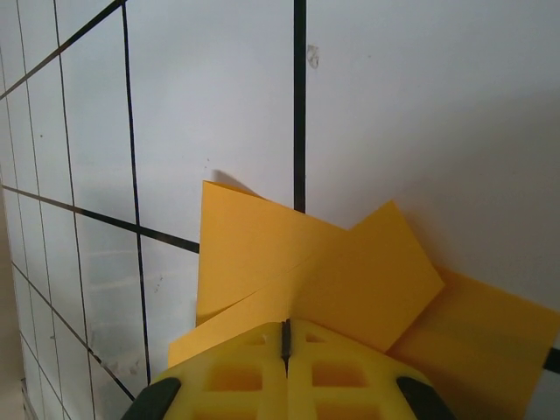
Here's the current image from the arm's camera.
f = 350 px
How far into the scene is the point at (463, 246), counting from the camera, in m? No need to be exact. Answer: 0.06 metres
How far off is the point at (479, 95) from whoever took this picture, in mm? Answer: 58 millimetres
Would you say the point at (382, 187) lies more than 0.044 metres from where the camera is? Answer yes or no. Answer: yes
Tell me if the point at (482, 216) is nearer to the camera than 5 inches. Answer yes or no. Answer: yes
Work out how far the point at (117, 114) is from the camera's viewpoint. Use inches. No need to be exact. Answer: 6 inches
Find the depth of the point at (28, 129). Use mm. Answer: 302 millimetres
